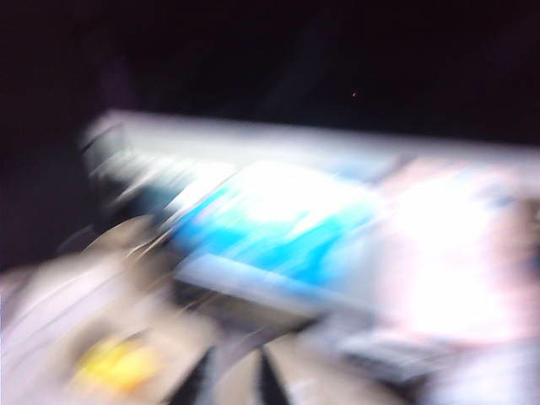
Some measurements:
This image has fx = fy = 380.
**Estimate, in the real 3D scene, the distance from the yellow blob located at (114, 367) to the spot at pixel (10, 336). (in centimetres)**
20.6 centimetres

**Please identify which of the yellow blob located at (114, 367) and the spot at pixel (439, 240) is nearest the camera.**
the spot at pixel (439, 240)

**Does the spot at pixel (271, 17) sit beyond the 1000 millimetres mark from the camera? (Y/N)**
N

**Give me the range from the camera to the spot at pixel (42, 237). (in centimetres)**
57.6 centimetres

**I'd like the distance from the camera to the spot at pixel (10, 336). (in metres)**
0.555 metres

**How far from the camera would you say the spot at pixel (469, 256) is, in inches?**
14.4 inches

